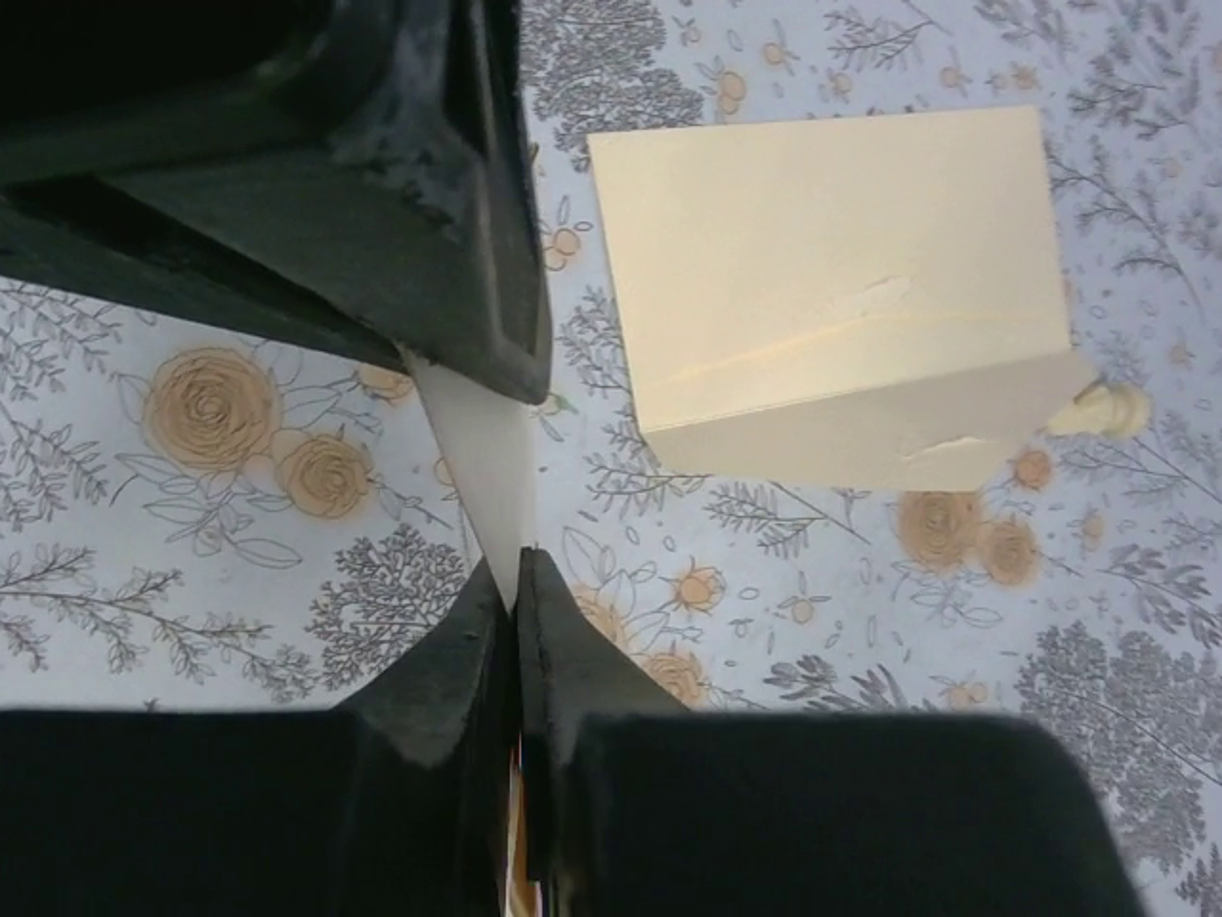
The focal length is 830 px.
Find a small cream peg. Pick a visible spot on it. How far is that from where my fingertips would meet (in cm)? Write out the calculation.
Where the fingertips would meet: pixel (516, 569), depth ≈ 14.9 cm
Small cream peg: pixel (1112, 407), depth ≈ 35.5 cm
Forward = object depth − fingertip depth = 35.5 − 14.9 = 20.6 cm
Right of the fingertips ≈ 25.8 cm
Down from the fingertips ≈ -4.4 cm
Straight-line distance = √(forward² + right² + down²) = √(20.6² + 25.8² + (-4.4)²) = 33.3 cm
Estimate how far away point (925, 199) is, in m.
0.346
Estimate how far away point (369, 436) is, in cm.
27.5
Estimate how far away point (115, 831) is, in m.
0.031
